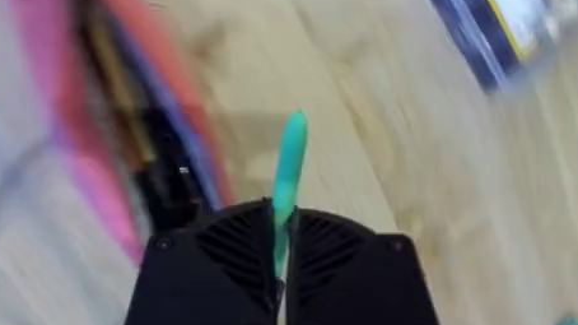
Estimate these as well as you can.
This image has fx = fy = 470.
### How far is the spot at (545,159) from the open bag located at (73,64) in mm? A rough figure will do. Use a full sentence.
As the crow flies, the spot at (545,159) to the open bag located at (73,64) is 433 millimetres.

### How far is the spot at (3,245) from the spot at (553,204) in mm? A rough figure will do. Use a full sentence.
As the crow flies, the spot at (3,245) to the spot at (553,204) is 494 millimetres.

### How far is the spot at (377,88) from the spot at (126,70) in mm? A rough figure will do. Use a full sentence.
As the crow flies, the spot at (377,88) to the spot at (126,70) is 204 millimetres.

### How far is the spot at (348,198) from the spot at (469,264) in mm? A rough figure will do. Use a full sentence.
As the crow flies, the spot at (348,198) to the spot at (469,264) is 151 millimetres.

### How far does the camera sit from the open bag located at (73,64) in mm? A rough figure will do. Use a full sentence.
In camera coordinates, the open bag located at (73,64) has a depth of 243 millimetres.

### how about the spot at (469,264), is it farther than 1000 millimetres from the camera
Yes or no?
no

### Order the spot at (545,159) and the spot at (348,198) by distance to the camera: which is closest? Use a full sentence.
Depth-wise, of the spot at (545,159) and the spot at (348,198), the nearer is the spot at (348,198).

